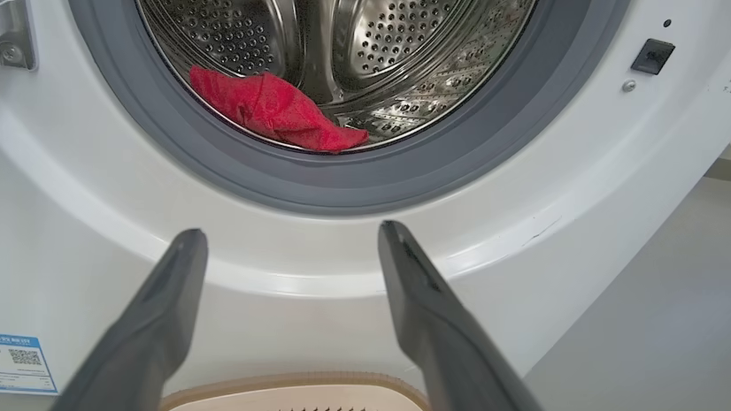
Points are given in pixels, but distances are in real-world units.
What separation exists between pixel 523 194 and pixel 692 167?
118mm

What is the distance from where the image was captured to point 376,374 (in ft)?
1.352

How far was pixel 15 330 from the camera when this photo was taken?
329 millimetres

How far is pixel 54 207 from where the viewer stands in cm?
25.8

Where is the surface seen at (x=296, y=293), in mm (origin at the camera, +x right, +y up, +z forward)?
(-57, -71, 358)

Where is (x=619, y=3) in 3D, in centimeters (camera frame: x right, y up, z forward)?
(14.9, 11.9, 26.1)

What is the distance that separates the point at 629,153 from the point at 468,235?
12.7 cm

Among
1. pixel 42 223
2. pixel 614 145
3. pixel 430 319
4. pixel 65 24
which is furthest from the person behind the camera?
pixel 614 145

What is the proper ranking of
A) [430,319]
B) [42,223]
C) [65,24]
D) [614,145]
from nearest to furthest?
[430,319], [65,24], [42,223], [614,145]

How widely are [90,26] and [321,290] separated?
0.253m

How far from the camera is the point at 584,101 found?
306mm

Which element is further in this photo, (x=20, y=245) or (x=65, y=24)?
(x=20, y=245)

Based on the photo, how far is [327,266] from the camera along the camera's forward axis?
1.194 ft

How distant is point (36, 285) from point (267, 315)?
179 millimetres

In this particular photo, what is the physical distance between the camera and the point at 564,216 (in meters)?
0.353

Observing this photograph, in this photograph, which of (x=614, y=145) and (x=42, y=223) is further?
(x=614, y=145)

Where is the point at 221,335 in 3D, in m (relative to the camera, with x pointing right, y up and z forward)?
(-0.125, -0.113, 0.377)

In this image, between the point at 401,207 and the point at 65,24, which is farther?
the point at 401,207

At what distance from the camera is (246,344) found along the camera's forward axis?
39.2 cm

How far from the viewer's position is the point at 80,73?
222mm

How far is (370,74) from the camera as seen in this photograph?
0.592 metres

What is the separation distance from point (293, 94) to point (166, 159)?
0.408 ft

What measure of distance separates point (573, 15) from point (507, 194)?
13.3cm
